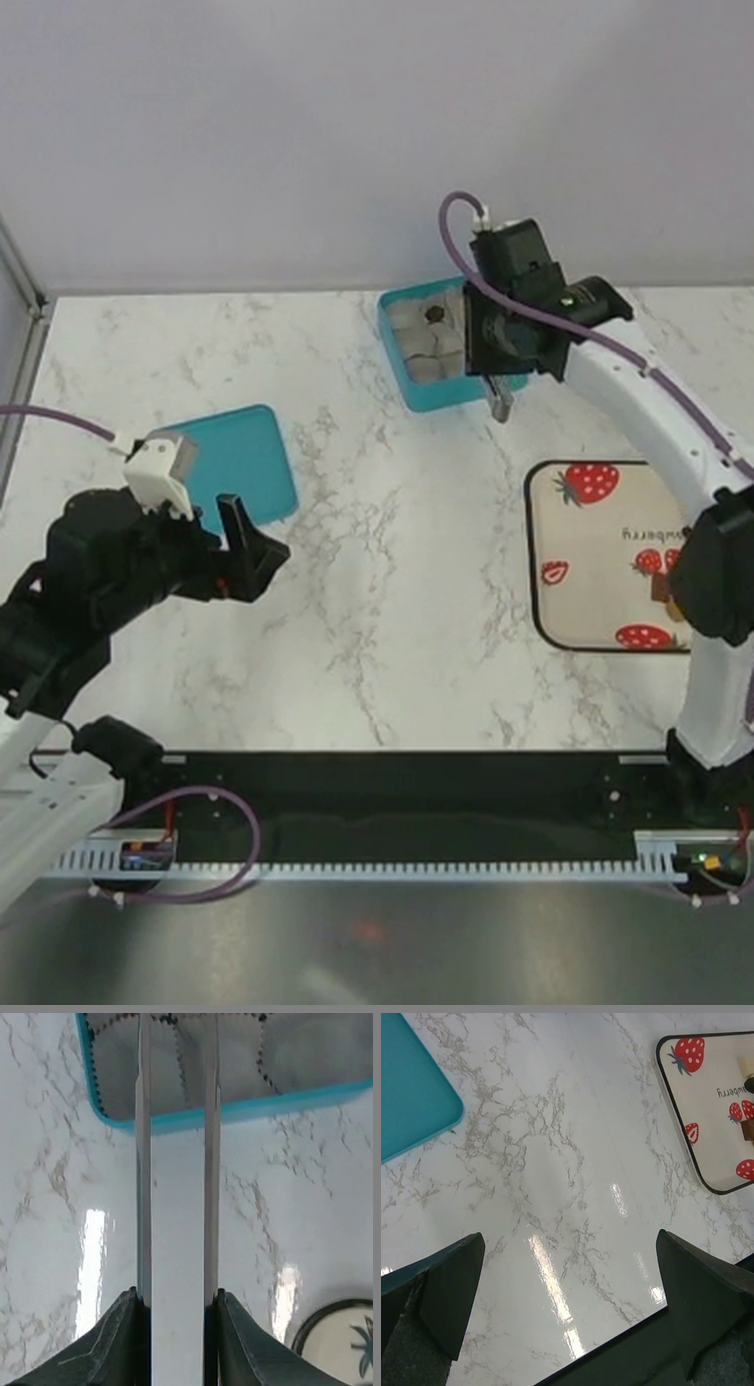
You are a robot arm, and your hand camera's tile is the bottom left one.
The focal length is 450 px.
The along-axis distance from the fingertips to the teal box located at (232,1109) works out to 153 millimetres.
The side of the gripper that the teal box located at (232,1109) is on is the right.
